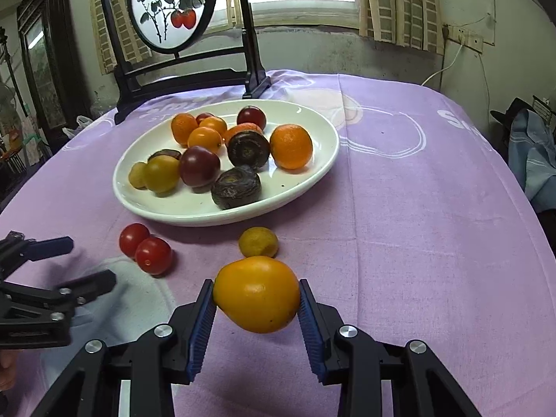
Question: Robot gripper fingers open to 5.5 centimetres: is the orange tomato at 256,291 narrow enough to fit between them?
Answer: Yep.

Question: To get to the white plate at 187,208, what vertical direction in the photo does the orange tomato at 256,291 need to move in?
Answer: Up.

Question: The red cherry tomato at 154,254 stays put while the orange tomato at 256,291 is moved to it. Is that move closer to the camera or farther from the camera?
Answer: Farther.

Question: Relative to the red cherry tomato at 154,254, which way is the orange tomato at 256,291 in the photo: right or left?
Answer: Right.

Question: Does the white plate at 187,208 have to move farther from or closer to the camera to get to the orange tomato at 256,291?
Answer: Closer.

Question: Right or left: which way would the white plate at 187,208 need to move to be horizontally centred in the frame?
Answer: Right.

